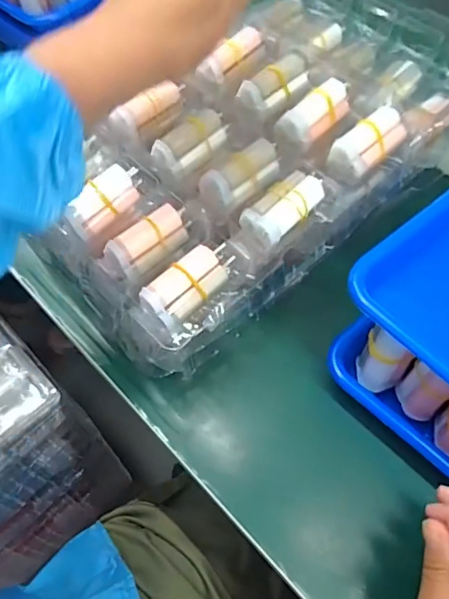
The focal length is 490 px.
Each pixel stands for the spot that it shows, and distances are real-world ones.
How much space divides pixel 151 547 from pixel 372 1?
0.605 metres

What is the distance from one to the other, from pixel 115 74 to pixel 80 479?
75.5 cm

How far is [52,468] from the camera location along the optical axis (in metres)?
0.783

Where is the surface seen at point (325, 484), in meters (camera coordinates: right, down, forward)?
(0.091, 0.172, 0.432)

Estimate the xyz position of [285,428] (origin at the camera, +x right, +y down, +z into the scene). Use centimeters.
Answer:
(5.5, 12.5, 44.9)

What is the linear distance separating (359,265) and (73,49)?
0.224 m

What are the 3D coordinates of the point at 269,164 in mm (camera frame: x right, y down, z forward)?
(35, -103, 418)

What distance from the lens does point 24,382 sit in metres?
0.693

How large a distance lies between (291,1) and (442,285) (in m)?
0.381

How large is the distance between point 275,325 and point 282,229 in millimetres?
122

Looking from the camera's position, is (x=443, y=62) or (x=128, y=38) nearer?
(x=128, y=38)

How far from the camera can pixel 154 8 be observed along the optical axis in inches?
11.81

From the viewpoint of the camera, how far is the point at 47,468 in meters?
0.769

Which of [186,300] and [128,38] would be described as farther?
[186,300]

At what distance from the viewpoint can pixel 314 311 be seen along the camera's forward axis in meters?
0.468

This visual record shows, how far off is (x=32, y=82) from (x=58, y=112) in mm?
18

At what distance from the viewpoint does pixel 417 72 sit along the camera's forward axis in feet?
1.676

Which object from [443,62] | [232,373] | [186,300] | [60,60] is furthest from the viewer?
[443,62]

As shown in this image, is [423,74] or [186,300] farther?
[423,74]

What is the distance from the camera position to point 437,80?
1.684 ft

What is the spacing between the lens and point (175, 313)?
341 millimetres

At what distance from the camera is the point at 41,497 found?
809 mm

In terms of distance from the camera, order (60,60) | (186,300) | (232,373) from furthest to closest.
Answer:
(232,373) → (186,300) → (60,60)
